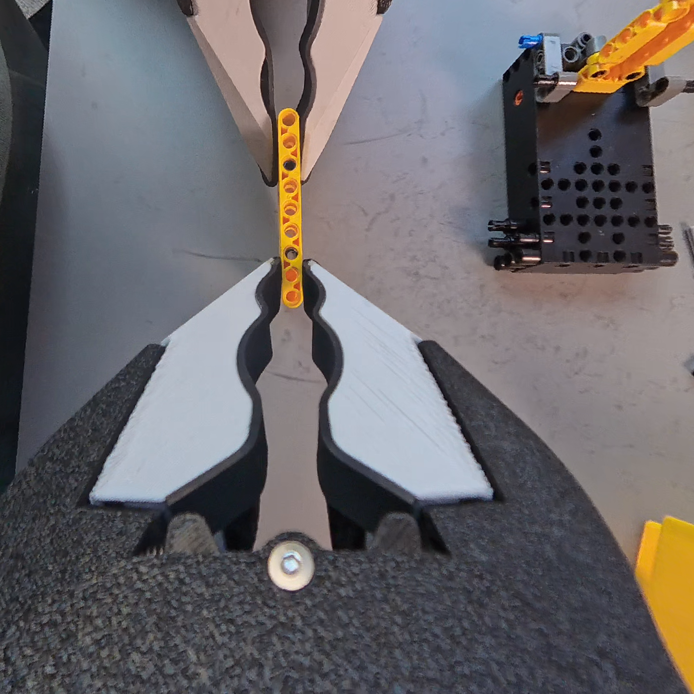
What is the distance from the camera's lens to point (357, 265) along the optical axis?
197 millimetres

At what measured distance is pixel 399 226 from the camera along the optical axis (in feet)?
0.66

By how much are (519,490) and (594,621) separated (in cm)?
1.7

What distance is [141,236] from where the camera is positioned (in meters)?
0.18

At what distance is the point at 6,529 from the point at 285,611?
4.3 cm

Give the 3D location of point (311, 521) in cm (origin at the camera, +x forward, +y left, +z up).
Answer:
(19.4, 1.8, -7.8)

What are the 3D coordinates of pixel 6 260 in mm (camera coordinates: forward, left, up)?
(165, 158, 41)

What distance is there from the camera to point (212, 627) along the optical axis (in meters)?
0.05

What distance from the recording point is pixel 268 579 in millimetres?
53

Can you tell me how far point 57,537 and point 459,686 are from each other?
0.178ft

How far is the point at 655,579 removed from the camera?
19.3 centimetres

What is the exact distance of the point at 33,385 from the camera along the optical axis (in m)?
0.17

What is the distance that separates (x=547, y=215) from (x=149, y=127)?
0.629 ft

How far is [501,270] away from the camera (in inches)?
8.17

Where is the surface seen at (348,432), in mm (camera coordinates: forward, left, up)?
(77, 1, -15)

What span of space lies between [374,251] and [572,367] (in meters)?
0.11

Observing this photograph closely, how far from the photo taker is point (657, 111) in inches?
8.94
